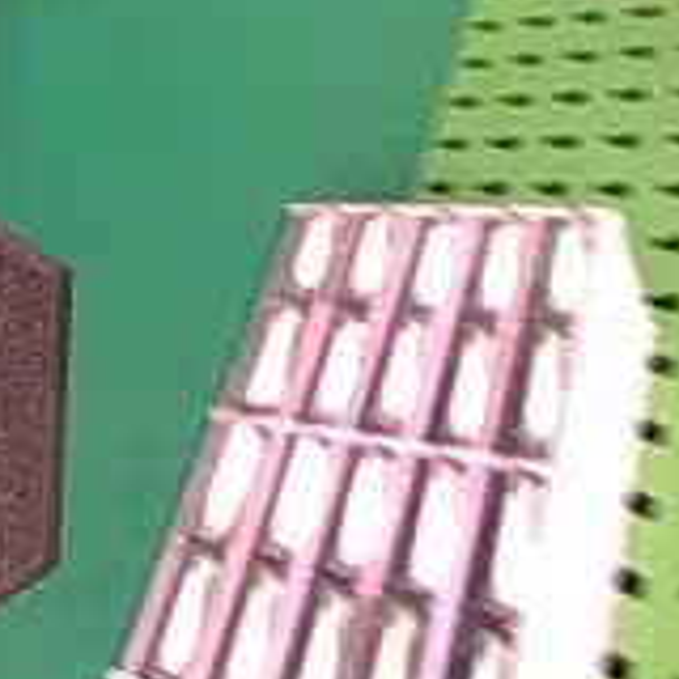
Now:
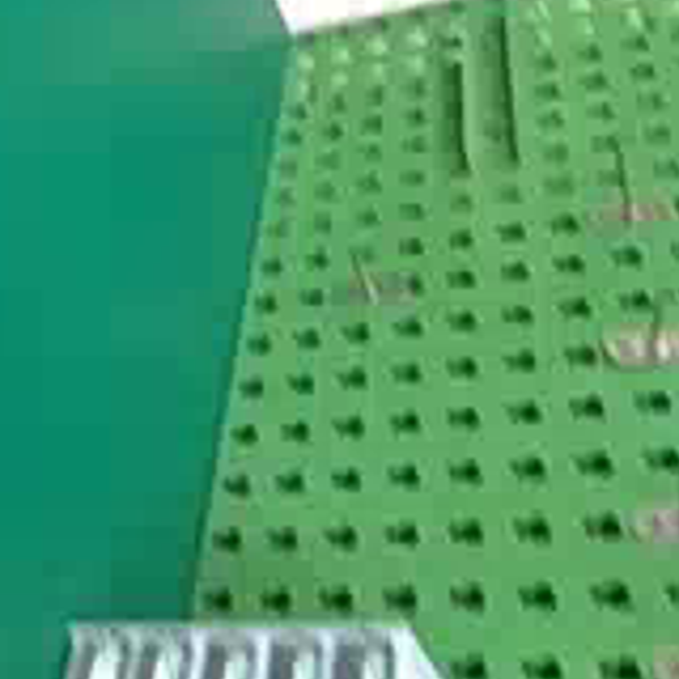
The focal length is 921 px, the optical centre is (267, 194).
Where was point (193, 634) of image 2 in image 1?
[406, 211]
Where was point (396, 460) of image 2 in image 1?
[617, 129]
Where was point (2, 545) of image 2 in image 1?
[244, 108]
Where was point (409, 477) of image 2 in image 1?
[628, 145]
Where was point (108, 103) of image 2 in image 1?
out of view
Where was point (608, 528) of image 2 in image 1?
out of view
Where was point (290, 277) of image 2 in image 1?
out of view
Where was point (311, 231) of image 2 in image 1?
out of view
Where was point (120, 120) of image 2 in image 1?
out of view
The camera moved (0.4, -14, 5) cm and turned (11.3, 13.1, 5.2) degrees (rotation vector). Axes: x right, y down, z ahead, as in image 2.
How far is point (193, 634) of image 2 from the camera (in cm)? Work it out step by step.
Same point in image 1: (406, 211)
Lens distortion: small
With the camera's turn undone = (406, 211) rotated by (-11.3, -13.1, -5.2) degrees = (204, 392)
Parallax in y = 392 − 634 = -242 px
Pixels from centre = 392 − 194 = 198 px
Depth = (focal length × move down − pixels from centre × move ahead) ÷ parallax = (921 × (-14) − 198 × 5) ÷ (-242) = (-12894 − 990) ÷ (-242) = -13884 ÷ (-242) = 57.4 cm
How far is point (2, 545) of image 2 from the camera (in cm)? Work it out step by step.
Same point in image 1: (244, 108)
Lens distortion: small
With the camera's turn undone = (244, 108) rotated by (-11.3, -13.1, -5.2) degrees = (28, 303)
Parallax in y = 303 − 545 = -242 px
Pixels from centre = 303 − 194 = 109 px
Depth = (focal length × move down − pixels from centre × move ahead) ÷ parallax = (921 × (-14) − 109 × 5) ÷ (-242) = (-12894 − 545) ÷ (-242) = -13439 ÷ (-242) = 55.5 cm
